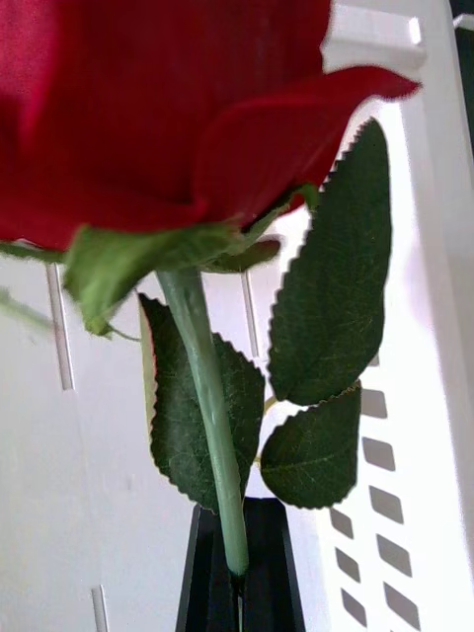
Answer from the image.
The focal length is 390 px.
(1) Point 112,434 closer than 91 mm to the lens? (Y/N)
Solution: N
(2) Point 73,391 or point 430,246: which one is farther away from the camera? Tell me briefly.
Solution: It's point 73,391.
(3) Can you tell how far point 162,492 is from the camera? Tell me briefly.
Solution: Roughly 212 mm from the viewpoint.
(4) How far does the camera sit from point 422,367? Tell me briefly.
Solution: Its depth is about 160 mm.
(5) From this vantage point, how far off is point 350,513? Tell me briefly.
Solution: It's roughly 214 mm from the lens.
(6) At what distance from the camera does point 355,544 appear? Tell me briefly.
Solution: Roughly 212 mm.
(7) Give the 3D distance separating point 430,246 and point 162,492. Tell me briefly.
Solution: They're about 181 mm apart.
